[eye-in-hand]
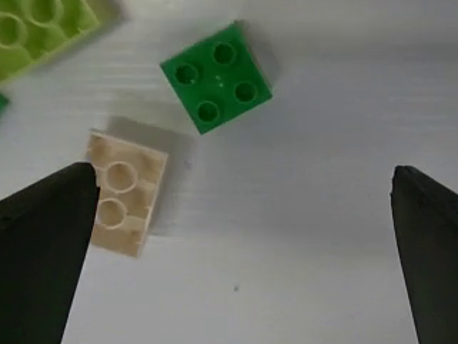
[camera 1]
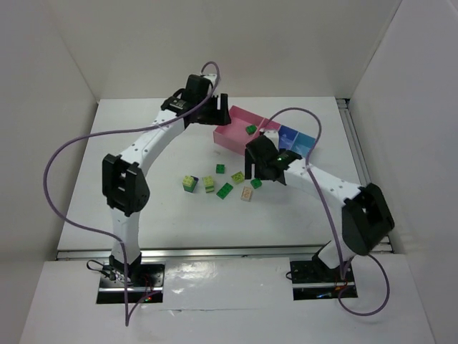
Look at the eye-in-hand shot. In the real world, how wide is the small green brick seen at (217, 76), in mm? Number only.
32
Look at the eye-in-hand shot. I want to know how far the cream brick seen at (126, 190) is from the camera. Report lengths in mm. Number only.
216
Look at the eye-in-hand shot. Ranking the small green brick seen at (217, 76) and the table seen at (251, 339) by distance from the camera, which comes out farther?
table
